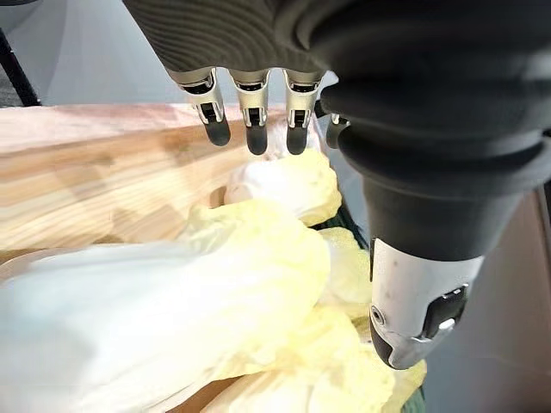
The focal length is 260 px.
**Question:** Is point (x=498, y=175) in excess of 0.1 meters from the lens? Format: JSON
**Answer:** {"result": false}

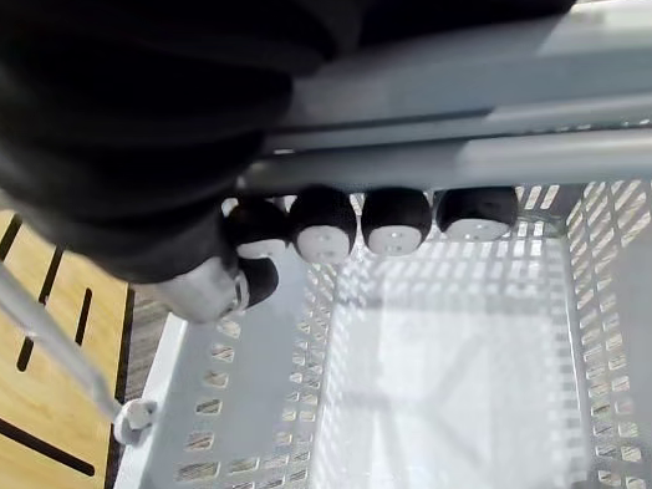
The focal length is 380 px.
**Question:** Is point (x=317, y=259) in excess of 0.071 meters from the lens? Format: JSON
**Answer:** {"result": true}

